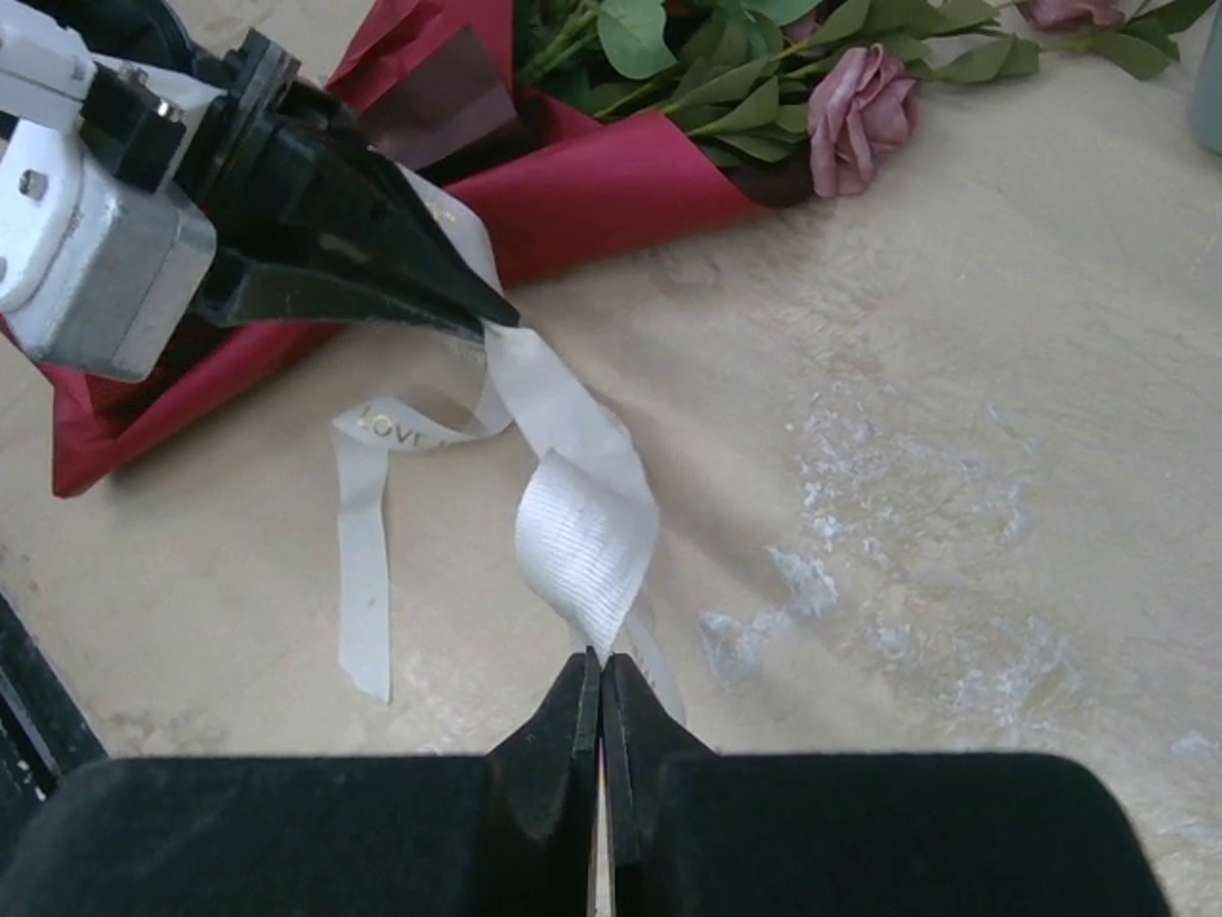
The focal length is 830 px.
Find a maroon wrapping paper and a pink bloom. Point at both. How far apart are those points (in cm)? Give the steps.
Maroon wrapping paper: pixel (613, 190), depth ~ 32.8 cm
Pink bloom: pixel (860, 104), depth ~ 31.1 cm
Offset in the image plane ~ 9.7 cm
Depth offset = 32.8 - 31.1 = 1.7 cm
Distance = sqrt(offset in the image plane**2 + depth offset**2) = sqrt(9.7**2 + 1.7**2) = 9.8 cm
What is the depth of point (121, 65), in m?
0.182
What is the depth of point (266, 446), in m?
0.422
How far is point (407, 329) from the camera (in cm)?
40.8
